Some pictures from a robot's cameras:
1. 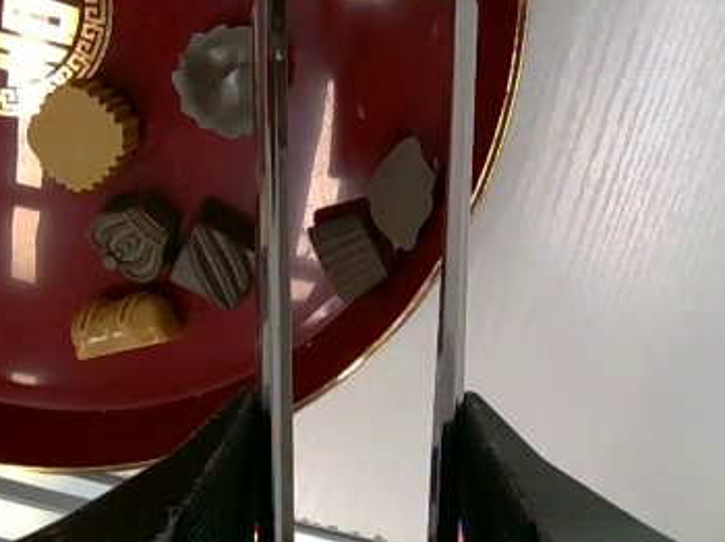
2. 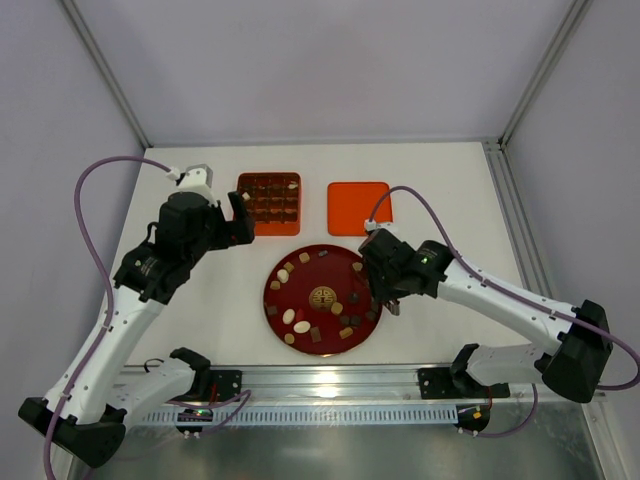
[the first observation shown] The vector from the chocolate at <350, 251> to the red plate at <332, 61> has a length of 2.2in.
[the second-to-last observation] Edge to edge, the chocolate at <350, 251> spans 0.8in.
